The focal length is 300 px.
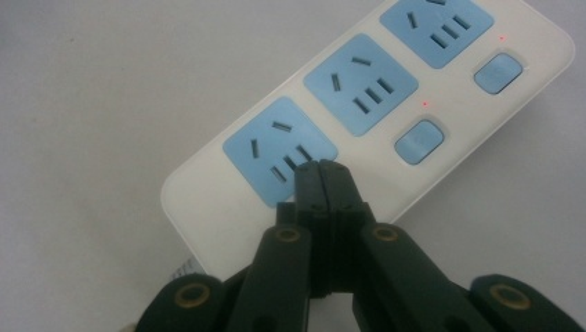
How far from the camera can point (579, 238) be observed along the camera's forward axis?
4.91 inches

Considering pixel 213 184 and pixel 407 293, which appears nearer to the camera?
pixel 407 293

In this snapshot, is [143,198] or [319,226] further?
[143,198]

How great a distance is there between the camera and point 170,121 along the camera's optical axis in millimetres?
157

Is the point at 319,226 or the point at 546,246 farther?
the point at 546,246

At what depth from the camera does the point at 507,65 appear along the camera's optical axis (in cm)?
11.5

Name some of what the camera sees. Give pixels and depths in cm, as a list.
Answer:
- socket [277,148]: 11.6 cm
- strip [208,201]: 11.4 cm

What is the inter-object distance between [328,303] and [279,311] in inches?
3.43

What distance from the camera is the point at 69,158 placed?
15.8 centimetres

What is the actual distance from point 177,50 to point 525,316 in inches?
7.11

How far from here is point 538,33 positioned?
0.117 metres

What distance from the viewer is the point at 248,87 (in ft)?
0.516

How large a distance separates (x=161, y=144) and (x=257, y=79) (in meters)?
0.060

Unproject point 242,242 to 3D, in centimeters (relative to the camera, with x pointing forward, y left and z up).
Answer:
(10.9, 1.8, -2.8)

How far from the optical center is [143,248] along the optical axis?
14.2 cm

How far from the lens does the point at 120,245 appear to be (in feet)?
0.470

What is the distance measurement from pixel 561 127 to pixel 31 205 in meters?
0.260

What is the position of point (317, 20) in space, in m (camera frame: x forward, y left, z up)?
(0.163, -0.013, 0.079)
